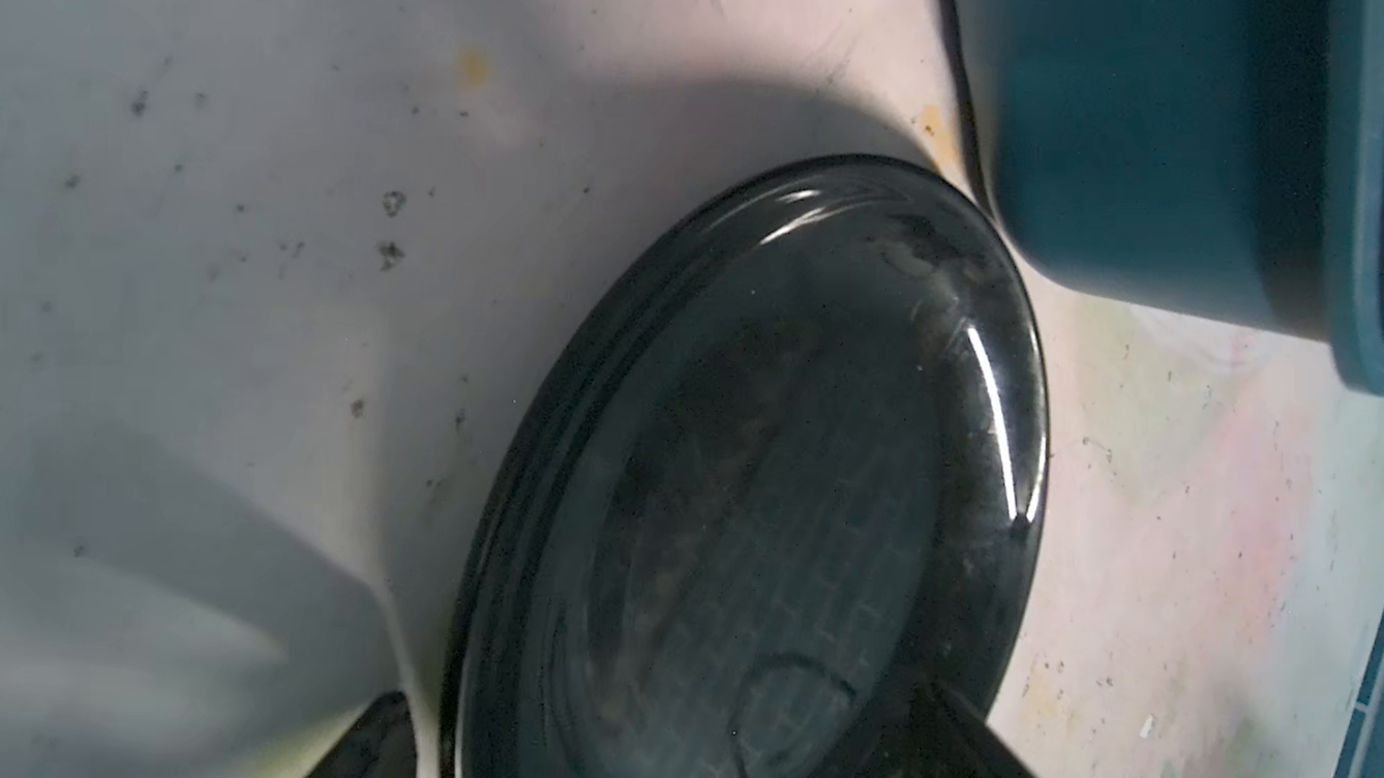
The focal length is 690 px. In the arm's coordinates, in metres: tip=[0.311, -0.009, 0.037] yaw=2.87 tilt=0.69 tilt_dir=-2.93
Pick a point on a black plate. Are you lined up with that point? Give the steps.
Black plate: pixel (758, 528)
Where the gripper would land if lowered straight down: (586, 653)
Offset right in the picture ≈ 0.035 m
Offset up in the picture ≈ 0.010 m
Picture right, in the arm's axes = (cos(yaw), sin(yaw)) = (cos(2.87), sin(2.87)) = (-0.963, 0.268)
Picture up, in the arm's axes = (-sin(yaw), cos(yaw)) = (-0.268, -0.963)
Move = offset right · picture right + offset up · picture up = 0.035 · (-0.963, 0.268) + 0.010 · (-0.268, -0.963) = (-0.036, 0.000) m
New position = tip + move = (0.311, -0.009) + (-0.036, 0.000) = (0.275, -0.009) m
Distance to move = √((-0.036)² + 0.000²) = 0.036 m
Lined up (within 0.02 m)? 0.036 ≥ 0.02, so no
